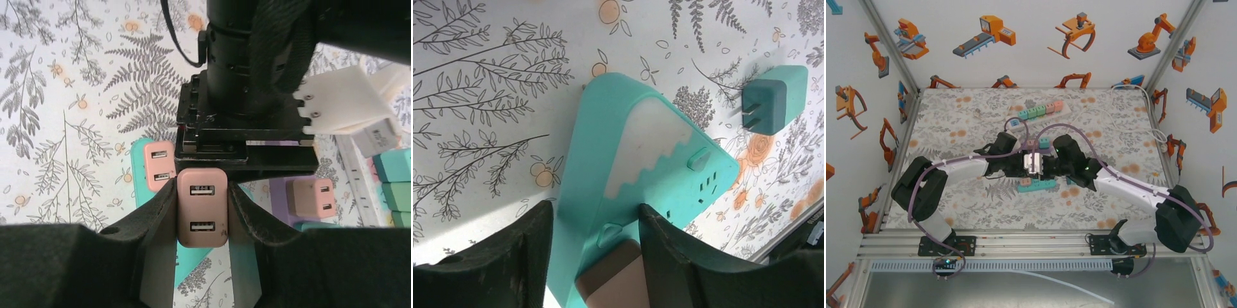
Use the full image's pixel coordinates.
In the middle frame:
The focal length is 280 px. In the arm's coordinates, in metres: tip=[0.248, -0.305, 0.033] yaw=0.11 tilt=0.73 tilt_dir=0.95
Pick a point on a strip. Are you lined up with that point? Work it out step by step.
Strip: pixel (652, 143)
Going straight down, the gripper lands at: (594, 207)
Error right in the picture ≈ 0.016 m
Error up in the picture ≈ 0.037 m
Picture right, in the arm's axes = (cos(yaw), sin(yaw)) = (cos(0.11), sin(0.11)) = (0.994, 0.110)
Picture up, in the arm's axes = (-sin(yaw), cos(yaw)) = (-0.110, 0.994)
Move = error right × picture right + error up × picture up = 0.016 × (0.994, 0.110) + 0.037 × (-0.110, 0.994) = (0.012, 0.039) m
Goal = tip + move = (0.248, -0.305) + (0.012, 0.039) = (0.260, -0.266) m
Length of the move = √(0.012² + 0.039²) = 0.041 m
Lined up (within 0.02 m)? 0.041 ≥ 0.02, so no
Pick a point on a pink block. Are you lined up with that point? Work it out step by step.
Pink block: pixel (616, 304)
Going straight down, the gripper lands at: (594, 207)
Error right in the picture ≈ -0.010 m (measured parallel to the ground, though from here the point appears right of the landing spot)
Error up in the picture ≈ -0.032 m
Picture right, in the arm's axes = (cos(yaw), sin(yaw)) = (cos(0.11), sin(0.11)) = (0.994, 0.110)
Picture up, in the arm's axes = (-sin(yaw), cos(yaw)) = (-0.110, 0.994)
Move = error right × picture right + error up × picture up = -0.010 × (0.994, 0.110) + (-0.032) × (-0.110, 0.994) = (-0.006, -0.033) m
Goal = tip + move = (0.248, -0.305) + (-0.006, -0.033) = (0.242, -0.338) m
Length of the move = √((-0.006)² + (-0.033)²) = 0.034 m
Lined up (within 0.02 m)? 0.034 ≥ 0.02, so no
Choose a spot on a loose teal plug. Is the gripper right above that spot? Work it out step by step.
Loose teal plug: pixel (770, 100)
Going straight down, the gripper lands at: (594, 207)
Error right in the picture ≈ 0.153 m
Error up in the picture ≈ 0.047 m
Picture right, in the arm's axes = (cos(yaw), sin(yaw)) = (cos(0.11), sin(0.11)) = (0.994, 0.110)
Picture up, in the arm's axes = (-sin(yaw), cos(yaw)) = (-0.110, 0.994)
Move = error right × picture right + error up × picture up = 0.153 × (0.994, 0.110) + 0.047 × (-0.110, 0.994) = (0.147, 0.064) m
Goal = tip + move = (0.248, -0.305) + (0.147, 0.064) = (0.395, -0.241) m
Length of the move = √(0.147² + 0.064²) = 0.160 m
Lined up (within 0.02 m)? 0.160 ≥ 0.02, so no
